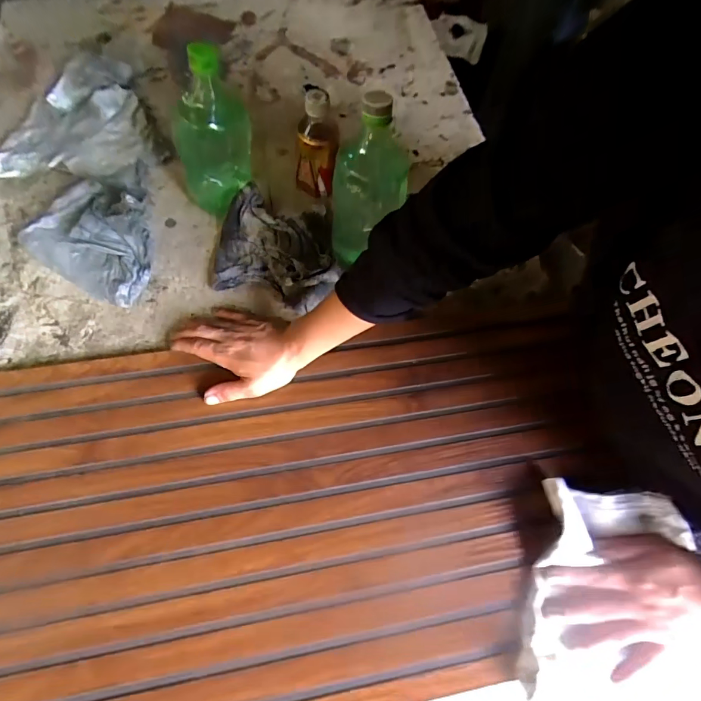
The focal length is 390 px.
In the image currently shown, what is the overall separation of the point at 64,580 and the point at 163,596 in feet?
0.306

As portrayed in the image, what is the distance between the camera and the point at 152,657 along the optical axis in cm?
34.7

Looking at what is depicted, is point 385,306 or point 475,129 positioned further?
point 475,129

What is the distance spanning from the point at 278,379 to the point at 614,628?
395 millimetres

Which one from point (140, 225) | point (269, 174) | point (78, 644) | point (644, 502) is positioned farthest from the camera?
point (269, 174)

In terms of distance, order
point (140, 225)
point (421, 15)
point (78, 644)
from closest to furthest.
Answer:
point (78, 644) → point (140, 225) → point (421, 15)

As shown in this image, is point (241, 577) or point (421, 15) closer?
point (241, 577)

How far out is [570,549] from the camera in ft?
1.245

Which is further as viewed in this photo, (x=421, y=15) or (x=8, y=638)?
(x=421, y=15)

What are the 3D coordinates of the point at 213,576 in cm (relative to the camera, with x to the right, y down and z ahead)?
(-12.9, 21.3, 37.1)

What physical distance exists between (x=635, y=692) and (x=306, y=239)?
57.6 cm

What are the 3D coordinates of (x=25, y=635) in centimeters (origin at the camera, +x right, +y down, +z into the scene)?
(-28.9, 25.3, 35.0)

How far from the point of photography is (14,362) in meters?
0.464

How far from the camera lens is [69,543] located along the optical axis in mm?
376

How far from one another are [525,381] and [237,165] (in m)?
0.458

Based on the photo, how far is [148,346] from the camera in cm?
47.8

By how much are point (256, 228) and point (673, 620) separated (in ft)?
1.982

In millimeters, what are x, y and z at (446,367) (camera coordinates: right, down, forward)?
(114, 20, 472)

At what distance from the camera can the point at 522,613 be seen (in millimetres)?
371

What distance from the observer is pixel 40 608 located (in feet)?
1.168

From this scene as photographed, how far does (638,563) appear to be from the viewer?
1.205ft

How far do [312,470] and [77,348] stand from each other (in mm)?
321

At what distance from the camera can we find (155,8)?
30.17 inches
